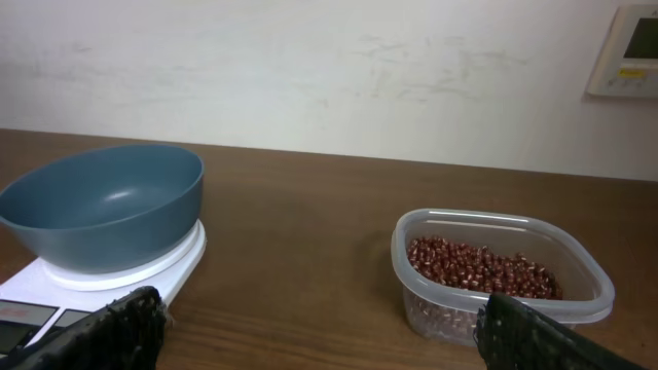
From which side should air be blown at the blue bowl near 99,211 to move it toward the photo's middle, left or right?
left
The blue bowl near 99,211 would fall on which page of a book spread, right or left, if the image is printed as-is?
left
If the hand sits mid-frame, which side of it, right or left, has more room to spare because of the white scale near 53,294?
right
